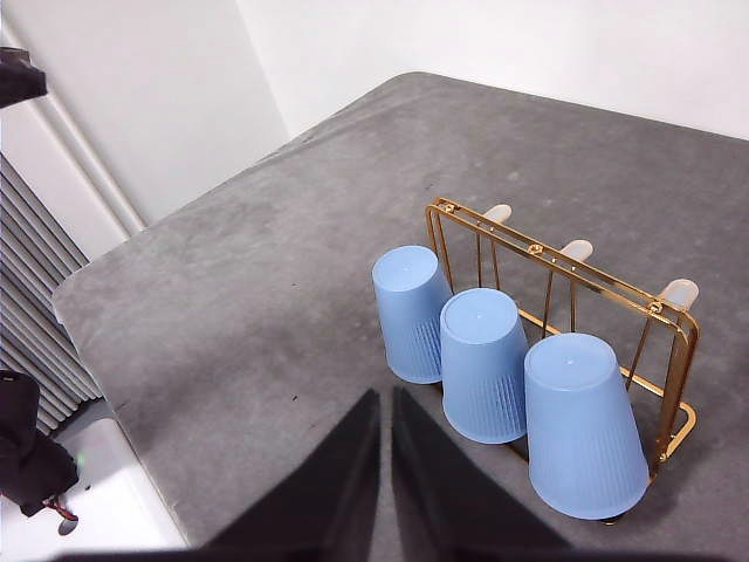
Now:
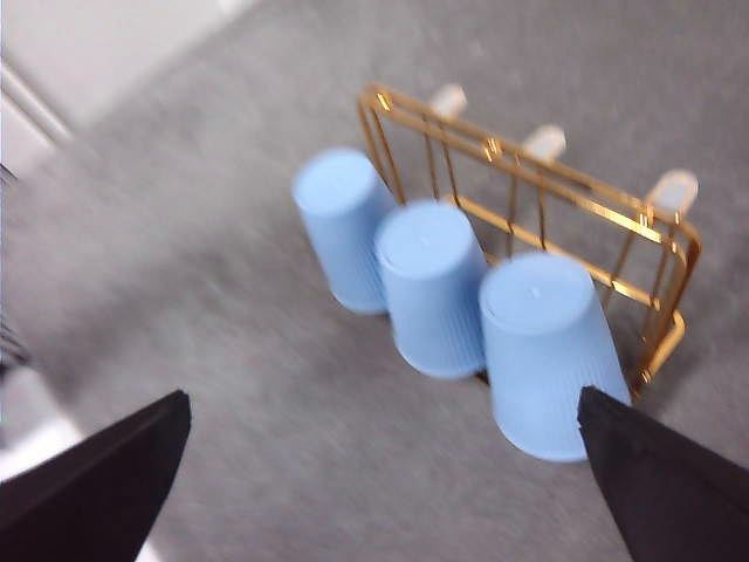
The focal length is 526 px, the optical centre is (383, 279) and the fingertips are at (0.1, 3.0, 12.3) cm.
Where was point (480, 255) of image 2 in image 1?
[523, 335]
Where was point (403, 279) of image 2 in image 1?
[459, 343]
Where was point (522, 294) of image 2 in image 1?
[559, 361]
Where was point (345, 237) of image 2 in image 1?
[410, 312]
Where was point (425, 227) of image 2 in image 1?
[480, 303]
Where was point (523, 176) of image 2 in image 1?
[559, 268]
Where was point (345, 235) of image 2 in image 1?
[410, 311]
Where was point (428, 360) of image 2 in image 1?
[475, 425]
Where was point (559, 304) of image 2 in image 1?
[589, 370]
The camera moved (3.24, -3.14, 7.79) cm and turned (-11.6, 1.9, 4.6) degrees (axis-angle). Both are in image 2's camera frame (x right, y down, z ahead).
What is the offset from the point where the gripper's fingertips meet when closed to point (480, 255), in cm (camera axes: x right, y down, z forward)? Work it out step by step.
Match in image 1: (523, 335)
Lens distortion: small
With the camera's turn undone = (523, 335) rotated by (11.6, -1.9, -4.6) degrees = (504, 218)
Shift in y = 218 - 255 = -37 px
Pixels from centre = 218 - 279 = -61 px
Depth = (focal length × move down - pixels from centre × move ahead) / shift = (526 × (-3.14) - (-61) × 7.79) / (-37) = (-1651.64 - (-475.19)) / (-37) = -1176.45 / (-37) = 31.8 cm
Right of the camera = (x - centre x) × depth / focal length = (480 - 383) × 31.8 / 526 = 5.9 cm
Down from the camera = (y - centre y) × depth / focal length = (255 - 279) × 31.8 / 526 = -1.5 cm
Offset = (right, down, depth) - fingertips = (5.9, -1.5, 31.8) - (0.1, 3.0, 12.3) = (5.8, -4.5, 19.5) cm
Would closing now pinch that exact spot? no
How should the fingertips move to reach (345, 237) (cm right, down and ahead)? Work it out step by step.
Match in image 1: (410, 312)
Lens distortion: small
With the camera's turn undone = (410, 312) rotated by (11.6, -1.9, -4.6) degrees = (391, 204)
Shift in x = 391 - 345 = 46 px
Pixels from centre = 391 - 383 = 8 px
Depth = (focal length × move right - pixels from centre × move ahead) / shift = (526 × 3.24 - 8 × 7.79) / 46 = (1704.24 - 62.32) / 46 = 1641.92 / 46 = 35.7 cm
Right of the camera = (x - centre x) × depth / focal length = (345 - 383) × 35.7 / 526 = -2.6 cm
Down from the camera = (y - centre y) × depth / focal length = (237 - 279) × 35.7 / 526 = -2.9 cm
Offset = (right, down, depth) - fingertips = (-2.6, -2.9, 35.7) - (0.1, 3.0, 12.3) = (-2.7, -5.9, 23.4) cm
Would closing now pinch that exact spot? no
